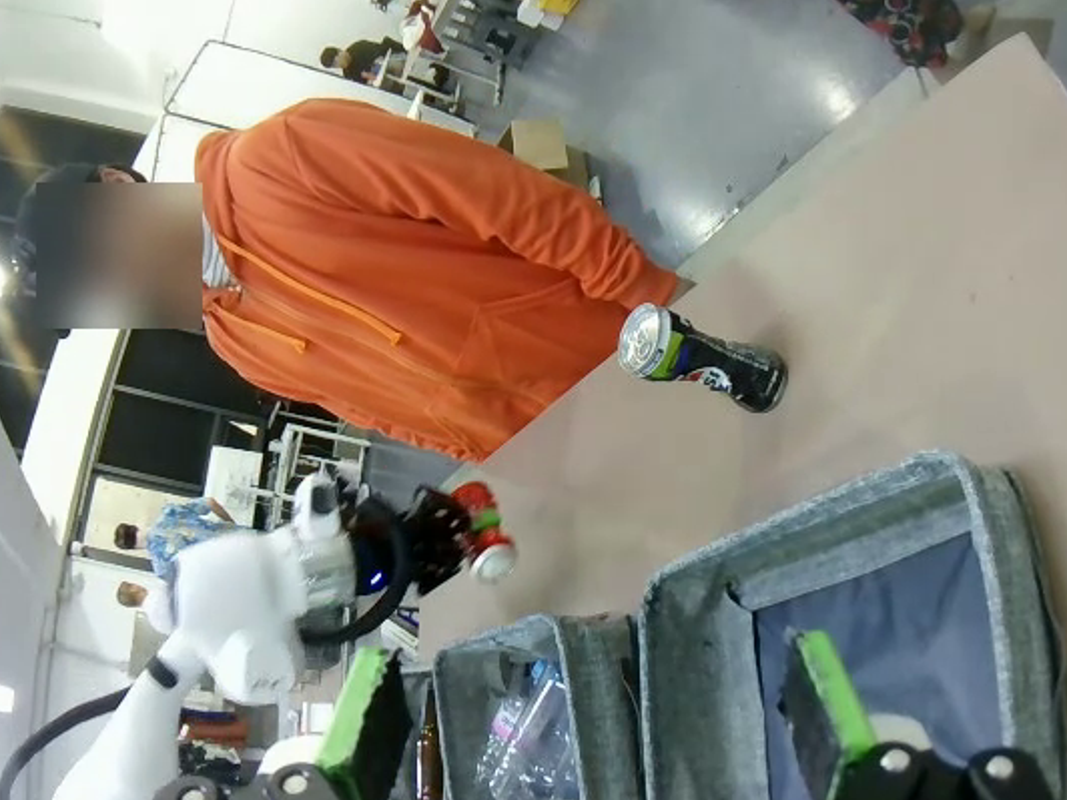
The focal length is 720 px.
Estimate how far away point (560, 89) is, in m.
3.881
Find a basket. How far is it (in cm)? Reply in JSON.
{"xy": [1035, 656], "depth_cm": 29.5}
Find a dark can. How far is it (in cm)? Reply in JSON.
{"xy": [698, 365], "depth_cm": 54.1}
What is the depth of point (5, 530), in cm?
381.0
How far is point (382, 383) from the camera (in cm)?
100.7
